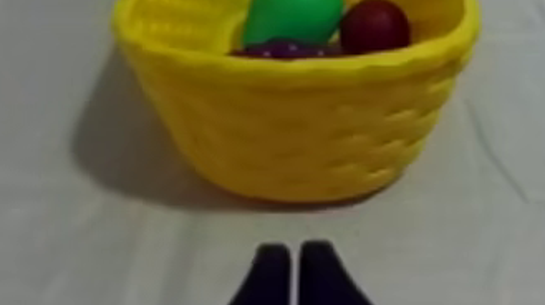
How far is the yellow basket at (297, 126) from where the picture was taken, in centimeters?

Its depth is about 29.6 centimeters.

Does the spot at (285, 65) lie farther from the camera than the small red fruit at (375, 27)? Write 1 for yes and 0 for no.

0

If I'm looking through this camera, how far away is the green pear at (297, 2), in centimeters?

Depth: 41.2 centimeters.

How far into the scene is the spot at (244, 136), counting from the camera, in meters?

Close to 0.305 meters.

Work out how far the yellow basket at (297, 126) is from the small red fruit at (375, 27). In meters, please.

Estimated: 0.129 meters.

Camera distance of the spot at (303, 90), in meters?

It's roughly 0.277 meters from the lens.

